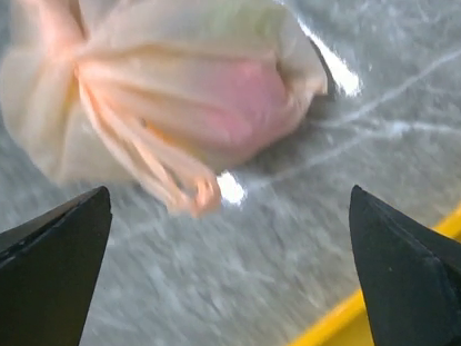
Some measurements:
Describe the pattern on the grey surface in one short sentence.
It has a marble-like look with pale streaks running across mottled grey.
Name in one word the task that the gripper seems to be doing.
Grasping
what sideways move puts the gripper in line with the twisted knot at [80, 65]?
Should be 11.4 centimetres to the left.
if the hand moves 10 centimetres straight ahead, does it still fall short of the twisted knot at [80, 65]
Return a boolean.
true
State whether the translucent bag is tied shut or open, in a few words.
Tied shut
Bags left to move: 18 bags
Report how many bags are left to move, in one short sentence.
There are 18 bags left to move.
